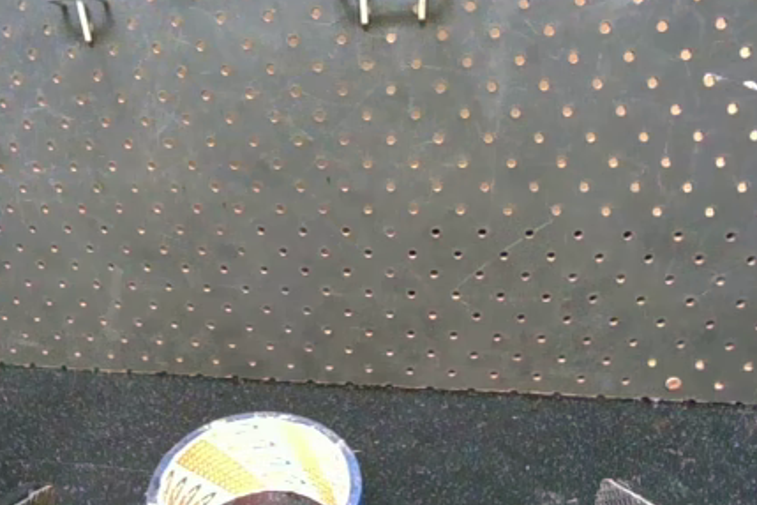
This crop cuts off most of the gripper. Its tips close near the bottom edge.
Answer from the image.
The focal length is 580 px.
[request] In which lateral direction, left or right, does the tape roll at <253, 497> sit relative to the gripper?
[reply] left
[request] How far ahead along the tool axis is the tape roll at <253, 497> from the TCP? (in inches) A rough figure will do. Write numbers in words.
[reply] six inches
